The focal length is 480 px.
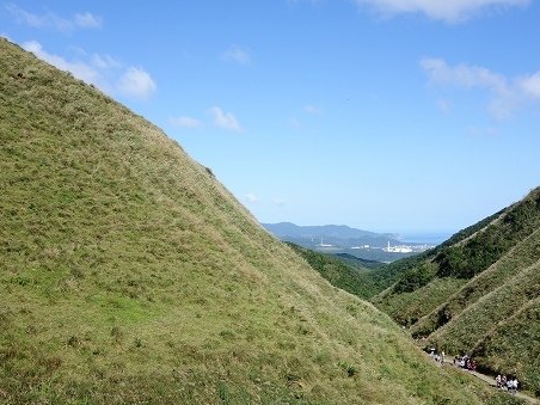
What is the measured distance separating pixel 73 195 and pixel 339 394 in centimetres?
2326

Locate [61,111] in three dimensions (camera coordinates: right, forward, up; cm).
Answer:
(-2022, 4747, 879)

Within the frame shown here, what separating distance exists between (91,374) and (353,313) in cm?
3031

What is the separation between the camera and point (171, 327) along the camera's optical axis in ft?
77.8

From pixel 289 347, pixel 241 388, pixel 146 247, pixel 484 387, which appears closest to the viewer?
pixel 241 388

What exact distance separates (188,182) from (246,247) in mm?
10816

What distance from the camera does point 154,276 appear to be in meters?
28.2

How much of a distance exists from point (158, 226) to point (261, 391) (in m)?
16.5

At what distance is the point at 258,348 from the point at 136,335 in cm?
597

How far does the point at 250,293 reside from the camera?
99.1ft

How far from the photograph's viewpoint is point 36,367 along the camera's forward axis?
18443 mm

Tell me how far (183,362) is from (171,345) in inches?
49.5

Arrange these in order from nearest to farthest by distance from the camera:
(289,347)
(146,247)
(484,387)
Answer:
(289,347) < (146,247) < (484,387)

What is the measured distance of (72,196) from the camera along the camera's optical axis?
1359 inches

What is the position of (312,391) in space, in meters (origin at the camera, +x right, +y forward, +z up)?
(1.95, 21.98, -8.67)

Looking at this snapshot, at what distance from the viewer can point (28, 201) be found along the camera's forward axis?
105 ft

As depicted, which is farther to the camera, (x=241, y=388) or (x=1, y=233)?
(x=1, y=233)

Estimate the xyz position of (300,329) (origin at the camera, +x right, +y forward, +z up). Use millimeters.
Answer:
(1758, 27701, -7311)

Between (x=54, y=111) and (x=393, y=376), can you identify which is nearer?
(x=393, y=376)

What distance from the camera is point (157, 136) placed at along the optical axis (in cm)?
5454

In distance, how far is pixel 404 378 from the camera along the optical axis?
32.0 meters

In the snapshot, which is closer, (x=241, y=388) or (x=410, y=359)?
(x=241, y=388)

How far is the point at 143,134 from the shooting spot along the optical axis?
51.7 metres
